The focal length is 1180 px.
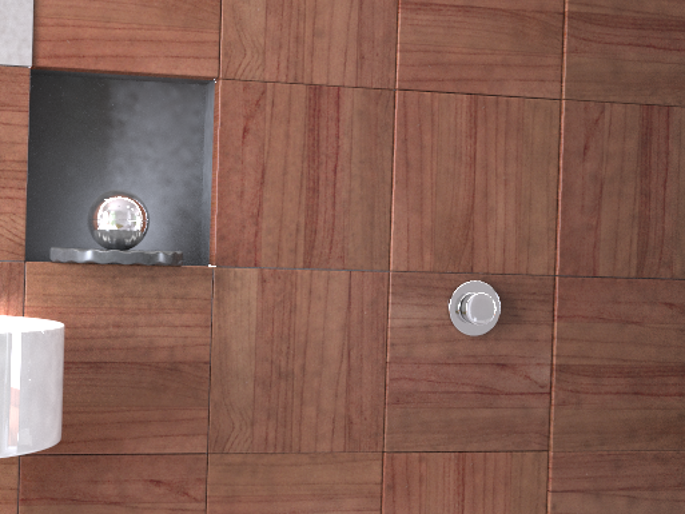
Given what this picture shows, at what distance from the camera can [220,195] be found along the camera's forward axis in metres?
2.00

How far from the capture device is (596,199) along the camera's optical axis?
221 centimetres

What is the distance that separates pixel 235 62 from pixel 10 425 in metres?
0.77

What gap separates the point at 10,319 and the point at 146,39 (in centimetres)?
52

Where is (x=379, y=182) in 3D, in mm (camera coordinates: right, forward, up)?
(64, 2089, 131)

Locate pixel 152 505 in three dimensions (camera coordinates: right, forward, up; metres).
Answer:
(-0.32, 1.97, -0.42)

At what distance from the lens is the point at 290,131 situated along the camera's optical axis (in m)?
2.03

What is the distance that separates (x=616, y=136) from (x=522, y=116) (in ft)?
0.61

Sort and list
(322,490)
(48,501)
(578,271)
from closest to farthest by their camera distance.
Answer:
(48,501)
(322,490)
(578,271)

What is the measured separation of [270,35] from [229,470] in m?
0.75

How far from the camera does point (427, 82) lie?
211 centimetres

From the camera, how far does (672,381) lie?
2269 millimetres

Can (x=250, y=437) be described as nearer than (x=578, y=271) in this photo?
Yes

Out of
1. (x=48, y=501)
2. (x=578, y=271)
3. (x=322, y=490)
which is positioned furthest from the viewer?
(x=578, y=271)

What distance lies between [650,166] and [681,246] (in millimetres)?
160

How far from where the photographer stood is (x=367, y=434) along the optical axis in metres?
2.09

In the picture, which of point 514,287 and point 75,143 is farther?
point 514,287

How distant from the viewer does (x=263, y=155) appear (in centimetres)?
202

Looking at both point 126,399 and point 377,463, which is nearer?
point 126,399

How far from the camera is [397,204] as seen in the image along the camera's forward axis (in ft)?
6.88

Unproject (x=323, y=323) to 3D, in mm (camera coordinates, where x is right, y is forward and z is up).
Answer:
(-33, 2058, -116)

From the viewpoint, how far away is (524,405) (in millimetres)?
2181

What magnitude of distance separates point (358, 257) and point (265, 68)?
36 centimetres
